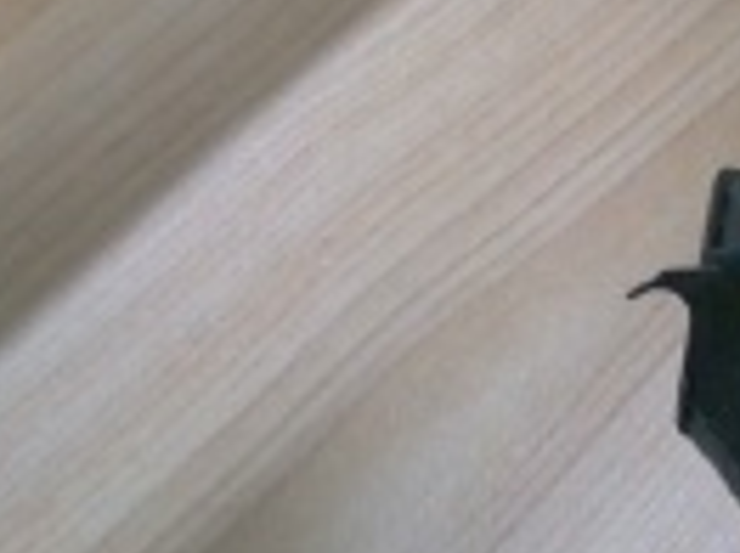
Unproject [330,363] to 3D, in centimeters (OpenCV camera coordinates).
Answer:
(-0.6, 1.2, 16.4)

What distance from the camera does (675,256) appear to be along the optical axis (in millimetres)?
182

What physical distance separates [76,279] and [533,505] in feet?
0.22

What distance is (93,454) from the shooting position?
15.2 centimetres

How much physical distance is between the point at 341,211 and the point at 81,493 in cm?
5.3

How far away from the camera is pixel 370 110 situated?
0.18m

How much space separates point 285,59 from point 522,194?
40mm

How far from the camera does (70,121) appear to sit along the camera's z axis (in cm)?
16.9

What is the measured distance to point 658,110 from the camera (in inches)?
7.52

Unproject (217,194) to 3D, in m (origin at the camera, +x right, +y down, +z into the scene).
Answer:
(-0.022, -0.011, 0.169)

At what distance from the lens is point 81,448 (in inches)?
5.97

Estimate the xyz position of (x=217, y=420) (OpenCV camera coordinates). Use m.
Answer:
(-0.020, 0.019, 0.157)

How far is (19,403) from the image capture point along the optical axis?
0.499 feet

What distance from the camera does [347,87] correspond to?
0.593 feet

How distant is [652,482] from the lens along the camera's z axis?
0.549 feet

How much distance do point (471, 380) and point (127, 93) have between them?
63 mm
